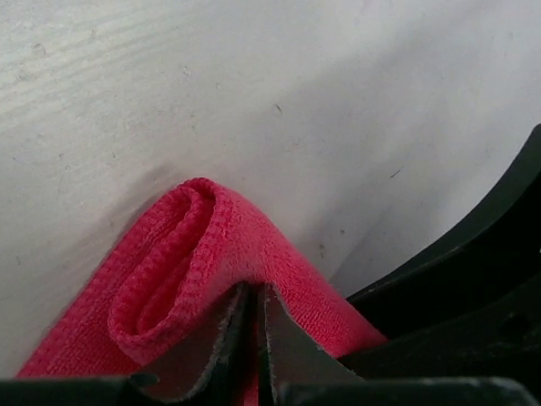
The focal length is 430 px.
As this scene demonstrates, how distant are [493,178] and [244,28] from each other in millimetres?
210

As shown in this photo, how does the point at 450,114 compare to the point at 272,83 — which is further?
the point at 450,114

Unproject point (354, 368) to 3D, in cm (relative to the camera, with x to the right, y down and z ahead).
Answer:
(2.9, 5.8, 14.9)

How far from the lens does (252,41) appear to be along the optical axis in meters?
0.166

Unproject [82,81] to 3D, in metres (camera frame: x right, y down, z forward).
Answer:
(-0.056, -0.036, 0.130)

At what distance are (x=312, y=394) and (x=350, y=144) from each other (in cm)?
17.8

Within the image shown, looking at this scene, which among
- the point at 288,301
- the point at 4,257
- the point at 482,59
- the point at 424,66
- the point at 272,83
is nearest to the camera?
the point at 4,257

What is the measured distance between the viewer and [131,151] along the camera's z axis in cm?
14.1

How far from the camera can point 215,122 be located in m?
0.159

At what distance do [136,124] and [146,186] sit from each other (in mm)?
20

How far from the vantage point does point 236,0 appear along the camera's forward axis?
0.527 feet

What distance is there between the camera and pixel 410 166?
0.232 m

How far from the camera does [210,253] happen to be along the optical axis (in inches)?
4.99

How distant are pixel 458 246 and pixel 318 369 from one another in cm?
10.1

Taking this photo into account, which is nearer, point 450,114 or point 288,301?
point 288,301

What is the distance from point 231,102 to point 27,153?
7.1 centimetres

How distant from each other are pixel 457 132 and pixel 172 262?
0.199 metres

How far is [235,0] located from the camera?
16.0cm

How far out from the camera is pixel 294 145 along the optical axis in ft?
0.595

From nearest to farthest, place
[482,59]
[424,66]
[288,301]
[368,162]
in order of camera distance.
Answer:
[288,301] → [368,162] → [424,66] → [482,59]

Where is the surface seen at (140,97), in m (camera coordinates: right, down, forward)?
(-0.042, -0.034, 0.141)

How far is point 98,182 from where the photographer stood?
5.31 inches
